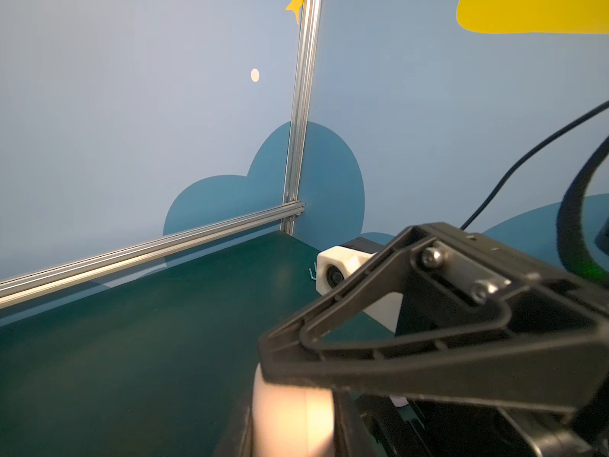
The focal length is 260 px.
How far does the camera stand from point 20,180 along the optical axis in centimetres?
36.3

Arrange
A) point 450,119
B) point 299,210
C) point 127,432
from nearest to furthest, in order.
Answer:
point 127,432, point 450,119, point 299,210

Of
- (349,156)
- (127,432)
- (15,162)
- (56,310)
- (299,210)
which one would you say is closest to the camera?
(127,432)

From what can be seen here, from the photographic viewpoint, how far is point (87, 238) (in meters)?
0.444

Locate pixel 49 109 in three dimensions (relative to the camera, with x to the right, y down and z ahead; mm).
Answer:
(-378, -163, 370)

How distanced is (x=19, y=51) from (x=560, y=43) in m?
0.784

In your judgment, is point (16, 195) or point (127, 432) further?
point (16, 195)

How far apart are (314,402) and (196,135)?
1.932 feet

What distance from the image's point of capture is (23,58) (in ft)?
1.117

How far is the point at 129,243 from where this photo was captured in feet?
1.655

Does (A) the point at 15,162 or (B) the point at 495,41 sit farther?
(B) the point at 495,41

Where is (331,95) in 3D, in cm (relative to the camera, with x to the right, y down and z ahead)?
(6.4, -31.4, 70.1)

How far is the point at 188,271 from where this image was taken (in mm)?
582

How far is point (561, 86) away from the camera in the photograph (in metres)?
0.470

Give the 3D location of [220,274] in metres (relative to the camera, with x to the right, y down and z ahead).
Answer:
(-0.204, 0.106, 0.590)

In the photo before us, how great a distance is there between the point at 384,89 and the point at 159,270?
25.36 inches

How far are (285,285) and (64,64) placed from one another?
0.514m

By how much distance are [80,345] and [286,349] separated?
1.576ft

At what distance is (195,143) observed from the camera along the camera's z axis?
0.558 metres

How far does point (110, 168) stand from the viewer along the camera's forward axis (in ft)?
1.471

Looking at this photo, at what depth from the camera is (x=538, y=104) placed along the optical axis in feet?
1.607

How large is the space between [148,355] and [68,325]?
0.161 m

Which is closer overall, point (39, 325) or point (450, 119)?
point (39, 325)
